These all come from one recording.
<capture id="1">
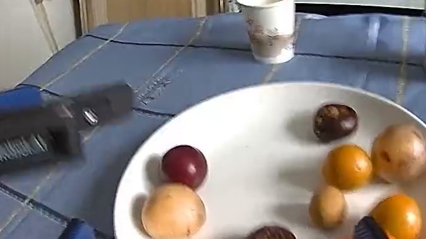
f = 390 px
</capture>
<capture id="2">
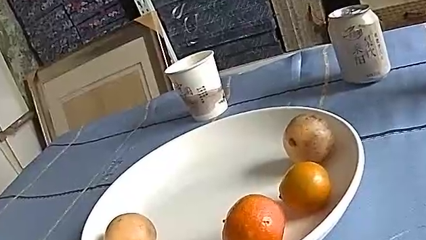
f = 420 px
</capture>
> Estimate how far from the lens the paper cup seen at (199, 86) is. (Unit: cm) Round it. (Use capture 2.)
It's about 55cm away.
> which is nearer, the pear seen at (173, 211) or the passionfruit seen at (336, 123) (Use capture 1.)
The pear.
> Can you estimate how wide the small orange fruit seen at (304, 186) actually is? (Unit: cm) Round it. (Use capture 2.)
4cm or so.
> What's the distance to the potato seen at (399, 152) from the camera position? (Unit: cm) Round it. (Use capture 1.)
27cm from the camera.
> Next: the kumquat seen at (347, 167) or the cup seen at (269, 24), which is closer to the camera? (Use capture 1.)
The nearer one is the kumquat.
